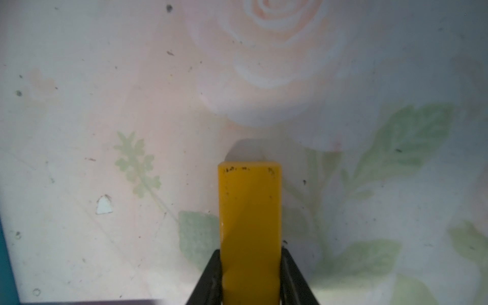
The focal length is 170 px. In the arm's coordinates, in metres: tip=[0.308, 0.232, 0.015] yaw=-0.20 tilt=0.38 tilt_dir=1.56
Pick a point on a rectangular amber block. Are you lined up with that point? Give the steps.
Rectangular amber block: at (249, 211)
Where the gripper would land: (252, 254)
Offset right in the image ≈ -0.001 m
Offset up in the image ≈ 0.029 m
Image right, in the arm's axes = (cos(yaw), sin(yaw)) = (cos(-0.20), sin(-0.20)) = (0.980, -0.199)
Image up, in the arm's axes = (-sin(yaw), cos(yaw)) = (0.199, 0.980)
Move = offset right * image right + offset up * image up = -0.001 * (0.980, -0.199) + 0.029 * (0.199, 0.980) = (0.005, 0.029) m
Goal = tip + move = (0.308, 0.232) + (0.005, 0.029) = (0.313, 0.261) m
Distance to move = sqrt(0.005^2 + 0.029^2) = 0.029 m
Lined up (within 0.02 m)? 0.029 >= 0.02, so no
